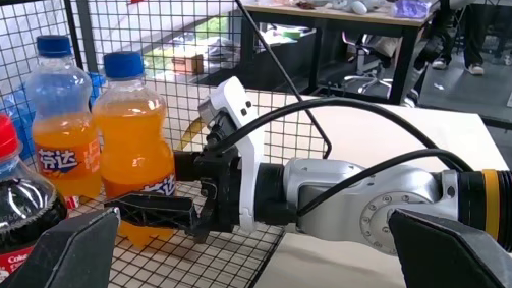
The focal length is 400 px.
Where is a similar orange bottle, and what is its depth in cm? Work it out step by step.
Pixel: (62, 128)
Edges: (51, 35), (72, 198)
Span in the image = sqrt((72 - 51)^2 + (198 - 35)^2) = 164 px
Actual span: about 14.9 cm
Depth = focal length * actual span / span in the image = 400 * 14.9 / 164 = 36.3 cm
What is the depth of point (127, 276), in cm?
32.4
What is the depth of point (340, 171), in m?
0.288
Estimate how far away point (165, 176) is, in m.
0.332
